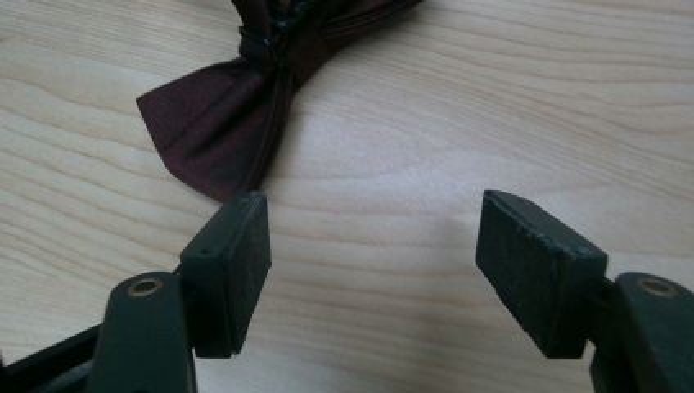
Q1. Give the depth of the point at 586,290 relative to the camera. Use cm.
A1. 6.6

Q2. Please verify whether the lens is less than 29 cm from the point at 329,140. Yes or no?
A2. yes

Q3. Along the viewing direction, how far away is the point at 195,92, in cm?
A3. 12.5

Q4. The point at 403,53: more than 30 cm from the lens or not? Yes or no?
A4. no

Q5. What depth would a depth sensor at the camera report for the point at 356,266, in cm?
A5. 12.5

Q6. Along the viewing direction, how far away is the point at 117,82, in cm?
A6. 14.4

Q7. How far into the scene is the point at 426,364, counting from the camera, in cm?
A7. 11.9

